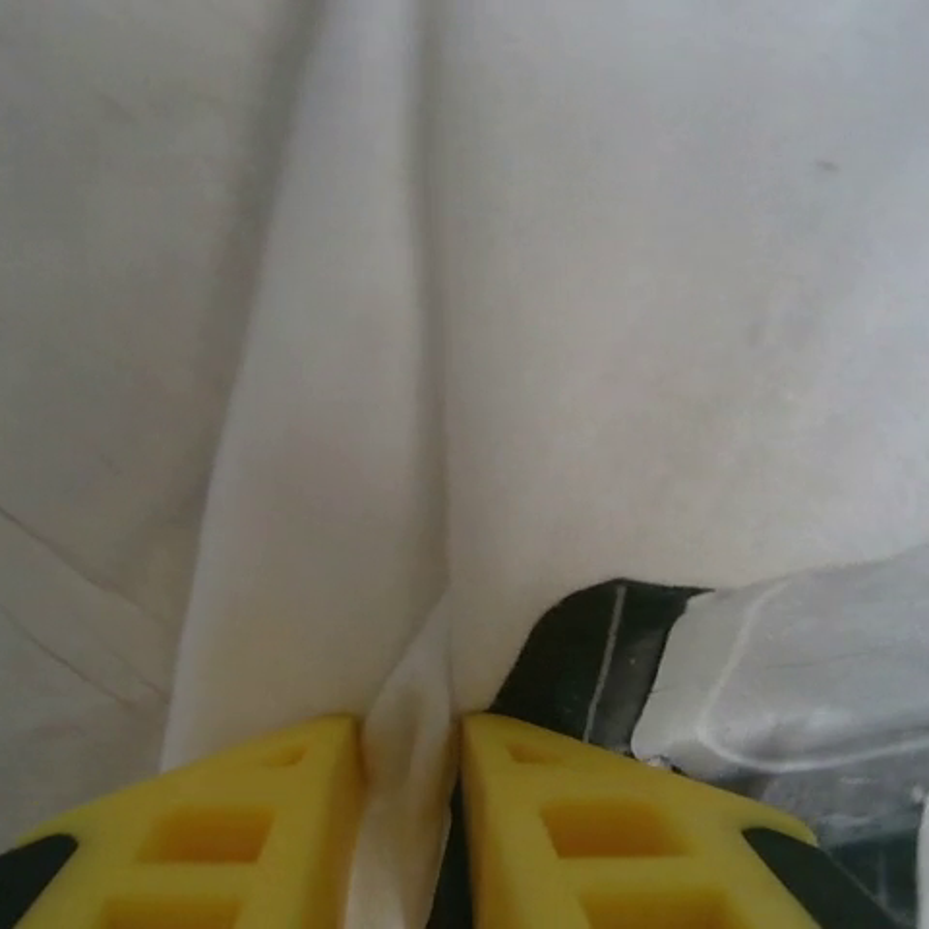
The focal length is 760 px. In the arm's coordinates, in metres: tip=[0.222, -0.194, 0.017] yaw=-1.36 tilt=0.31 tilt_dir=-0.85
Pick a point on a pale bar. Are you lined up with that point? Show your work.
Pale bar: pixel (720, 668)
Going straight down, the gripper lands at: (405, 754)
Gap right in the image ≈ 0.037 m
Gap up in the image ≈ 0.010 m
Image right, in the arm's axes = (cos(yaw), sin(yaw)) = (cos(-1.36), sin(-1.36)) = (0.209, -0.978)
Image up, in the arm's axes = (-sin(yaw), cos(yaw)) = (0.978, 0.209)
Move = gap right × image right + gap up × image up = 0.037 × (0.209, -0.978) + 0.010 × (0.978, 0.209) = (0.018, -0.034) m
Goal = tip + move = (0.222, -0.194) + (0.018, -0.034) = (0.240, -0.228) m
Distance to move = √(0.018² + (-0.034)²) = 0.038 m
Lined up (within 0.02 m)? 0.038 ≥ 0.02, so no
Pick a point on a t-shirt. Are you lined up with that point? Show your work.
T-shirt: pixel (372, 388)
Going straight down, the gripper lands at: (405, 754)
Gap right in the image ≈ -0.003 m
Gap up in the image ≈ 0.046 m
Image right, in the arm's axes = (cos(yaw), sin(yaw)) = (cos(-1.36), sin(-1.36)) = (0.209, -0.978)
Image up, in the arm's axes = (-sin(yaw), cos(yaw)) = (0.978, 0.209)
Move = gap right × image right + gap up × image up = -0.003 × (0.209, -0.978) + 0.046 × (0.978, 0.209) = (0.044, 0.013) m
Goal = tip + move = (0.222, -0.194) + (0.044, 0.013) = (0.266, -0.181) m
Distance to move = √(0.044² + 0.013²) = 0.046 m
Lined up (within 0.02 m)? 0.046 ≥ 0.02, so no
